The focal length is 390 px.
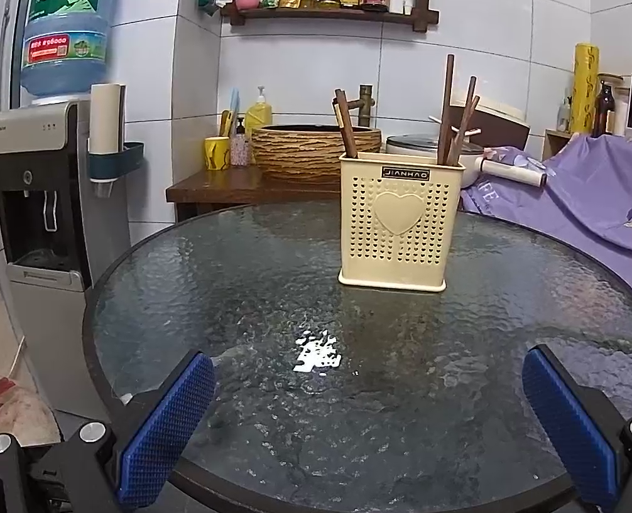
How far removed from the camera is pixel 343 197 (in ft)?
1.425

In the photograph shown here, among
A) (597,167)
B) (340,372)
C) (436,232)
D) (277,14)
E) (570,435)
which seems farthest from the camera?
(277,14)

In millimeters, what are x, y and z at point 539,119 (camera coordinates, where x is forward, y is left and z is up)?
(1264, -871, 542)

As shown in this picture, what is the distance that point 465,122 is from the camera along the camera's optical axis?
0.430 m

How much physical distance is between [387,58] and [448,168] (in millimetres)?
1044

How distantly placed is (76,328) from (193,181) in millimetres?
538

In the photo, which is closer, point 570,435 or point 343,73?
point 570,435

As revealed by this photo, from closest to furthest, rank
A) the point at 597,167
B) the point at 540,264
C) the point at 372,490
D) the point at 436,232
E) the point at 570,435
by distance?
the point at 570,435 < the point at 372,490 < the point at 436,232 < the point at 540,264 < the point at 597,167

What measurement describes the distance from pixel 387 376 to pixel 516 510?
0.160 m

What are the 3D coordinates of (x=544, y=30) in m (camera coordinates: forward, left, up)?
(1.122, -0.871, 0.893)

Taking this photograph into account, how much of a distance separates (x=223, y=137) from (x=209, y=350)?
1.021 meters

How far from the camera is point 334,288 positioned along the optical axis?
470 mm

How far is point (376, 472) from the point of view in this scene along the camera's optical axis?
8.64 inches

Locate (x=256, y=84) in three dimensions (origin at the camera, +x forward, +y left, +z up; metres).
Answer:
(1.293, 0.233, 0.618)

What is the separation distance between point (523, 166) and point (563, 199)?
0.463 ft

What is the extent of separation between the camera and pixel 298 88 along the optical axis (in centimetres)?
129.2

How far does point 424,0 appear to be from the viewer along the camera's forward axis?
110.6cm

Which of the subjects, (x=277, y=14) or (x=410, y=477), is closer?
(x=410, y=477)

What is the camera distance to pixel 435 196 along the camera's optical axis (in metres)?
0.410

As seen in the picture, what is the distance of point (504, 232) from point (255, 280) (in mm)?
483

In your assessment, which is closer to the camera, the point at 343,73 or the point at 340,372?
the point at 340,372

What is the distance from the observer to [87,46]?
74.1 cm

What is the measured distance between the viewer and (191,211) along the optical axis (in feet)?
3.601
